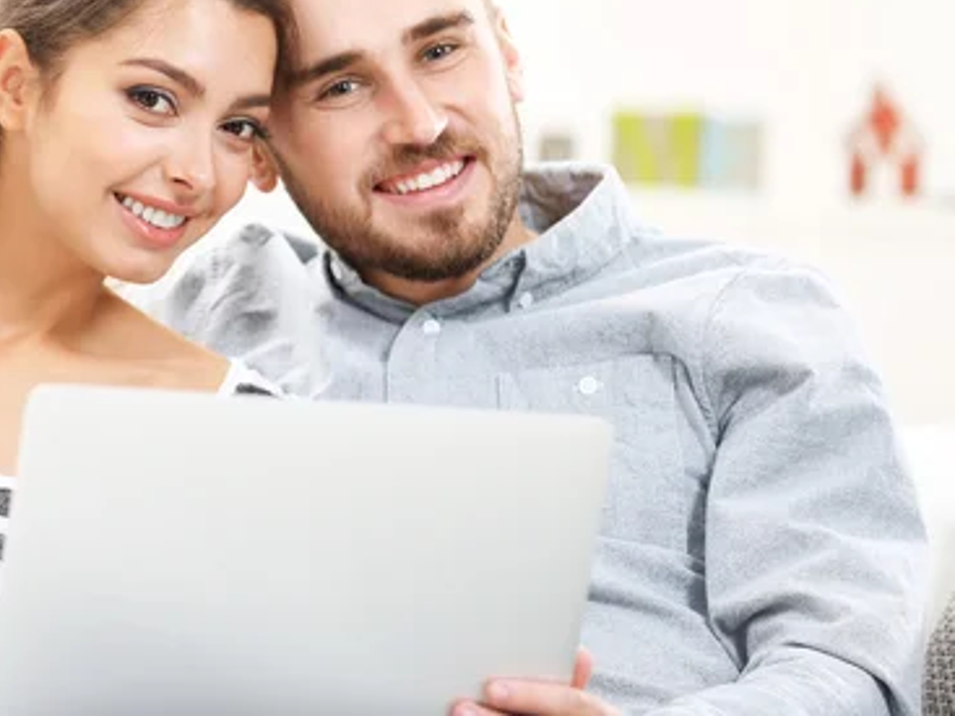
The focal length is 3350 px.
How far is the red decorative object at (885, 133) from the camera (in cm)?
348.0
